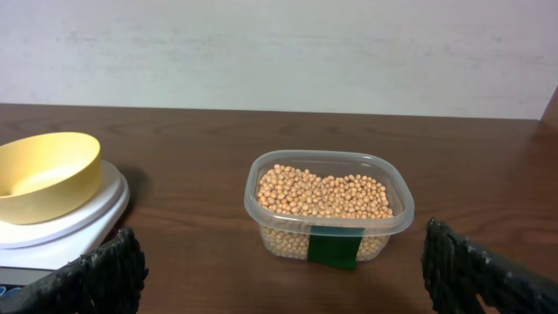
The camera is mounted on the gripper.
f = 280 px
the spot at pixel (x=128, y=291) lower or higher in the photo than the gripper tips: lower
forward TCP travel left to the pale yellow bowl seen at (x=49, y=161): 22 centimeters
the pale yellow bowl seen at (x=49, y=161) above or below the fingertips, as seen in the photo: above
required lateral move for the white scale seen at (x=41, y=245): left
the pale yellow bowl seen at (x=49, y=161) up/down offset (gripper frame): down 7 centimeters
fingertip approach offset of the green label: 14 centimeters
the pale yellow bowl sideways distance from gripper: left 27 centimeters
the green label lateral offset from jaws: right 5 centimeters
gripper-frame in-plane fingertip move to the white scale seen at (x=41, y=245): left 23 centimeters; down 12 centimeters
